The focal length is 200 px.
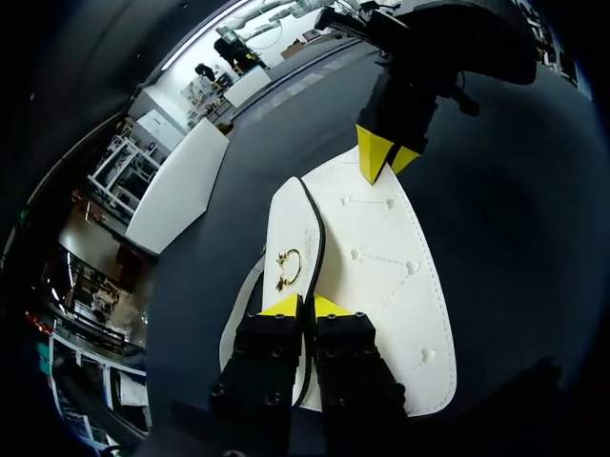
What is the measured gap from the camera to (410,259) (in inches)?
4.07

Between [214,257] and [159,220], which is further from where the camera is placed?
[159,220]

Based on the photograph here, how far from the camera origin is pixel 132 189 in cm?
255.1

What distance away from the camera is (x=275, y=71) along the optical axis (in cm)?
137.3

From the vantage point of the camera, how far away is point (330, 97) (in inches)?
16.64

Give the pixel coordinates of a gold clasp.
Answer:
(287,269)

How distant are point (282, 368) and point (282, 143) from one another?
425 millimetres

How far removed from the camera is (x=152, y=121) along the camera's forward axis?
305.6cm

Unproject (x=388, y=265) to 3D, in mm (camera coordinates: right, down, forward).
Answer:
(50, 23, 112)

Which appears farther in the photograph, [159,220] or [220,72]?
[220,72]

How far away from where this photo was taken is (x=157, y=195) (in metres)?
0.384

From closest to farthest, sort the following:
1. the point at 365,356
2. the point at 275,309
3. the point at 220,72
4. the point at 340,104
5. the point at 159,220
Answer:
the point at 365,356
the point at 275,309
the point at 340,104
the point at 159,220
the point at 220,72

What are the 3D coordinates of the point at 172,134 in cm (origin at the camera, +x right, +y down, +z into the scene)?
(-306.6, -213.8, 356.7)

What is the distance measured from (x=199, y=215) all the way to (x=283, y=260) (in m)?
0.388

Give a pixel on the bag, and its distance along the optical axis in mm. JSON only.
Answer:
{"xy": [391, 276], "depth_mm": 107}

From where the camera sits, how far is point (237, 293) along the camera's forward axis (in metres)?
0.253

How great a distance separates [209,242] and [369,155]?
34.0cm

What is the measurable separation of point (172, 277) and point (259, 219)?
294mm

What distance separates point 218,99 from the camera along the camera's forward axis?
12.809 feet
